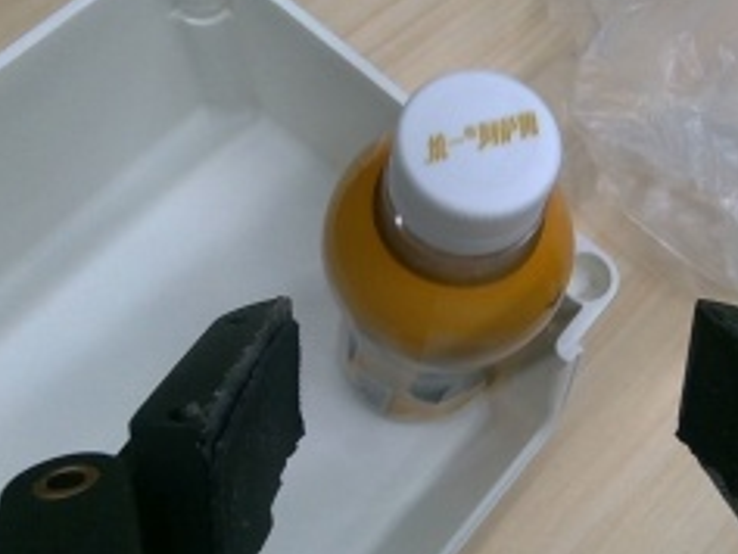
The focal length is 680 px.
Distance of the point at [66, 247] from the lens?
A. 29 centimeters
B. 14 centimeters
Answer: A
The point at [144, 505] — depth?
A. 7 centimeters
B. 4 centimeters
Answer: A
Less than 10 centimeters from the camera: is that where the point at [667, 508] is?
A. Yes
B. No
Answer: B
